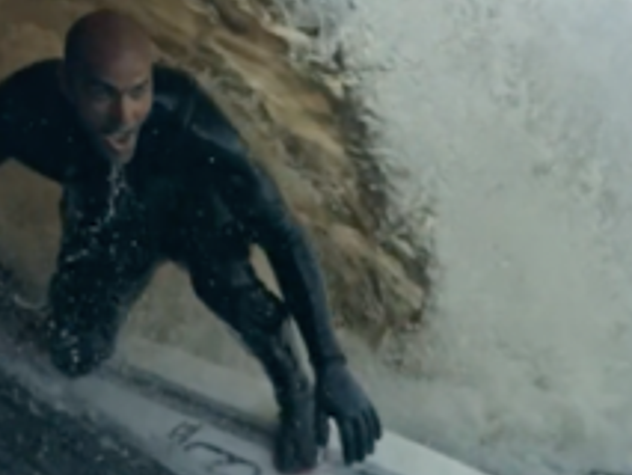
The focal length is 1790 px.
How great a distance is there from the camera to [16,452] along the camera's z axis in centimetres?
400

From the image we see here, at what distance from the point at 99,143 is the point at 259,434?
77 cm

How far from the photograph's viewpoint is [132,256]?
14.2 feet

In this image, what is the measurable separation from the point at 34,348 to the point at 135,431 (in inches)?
18.5

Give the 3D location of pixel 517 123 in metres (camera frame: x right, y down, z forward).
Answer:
(0.55, -0.32, 5.02)

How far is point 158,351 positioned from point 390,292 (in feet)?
2.63

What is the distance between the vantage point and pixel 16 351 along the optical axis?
455 centimetres

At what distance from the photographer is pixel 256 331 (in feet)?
13.7

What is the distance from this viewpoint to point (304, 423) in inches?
159

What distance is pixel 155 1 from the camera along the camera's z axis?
15.5 ft

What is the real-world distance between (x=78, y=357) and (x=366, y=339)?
942mm

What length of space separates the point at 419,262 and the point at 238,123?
24.8 inches

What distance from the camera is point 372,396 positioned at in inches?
188

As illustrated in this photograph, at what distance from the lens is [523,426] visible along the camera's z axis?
15.6 feet

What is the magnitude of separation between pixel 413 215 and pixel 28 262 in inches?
42.1

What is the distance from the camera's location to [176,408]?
14.0ft

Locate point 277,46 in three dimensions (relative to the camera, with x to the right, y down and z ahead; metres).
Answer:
(-0.10, -0.49, 4.58)

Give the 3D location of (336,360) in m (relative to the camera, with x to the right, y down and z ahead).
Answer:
(0.04, 0.27, 3.98)
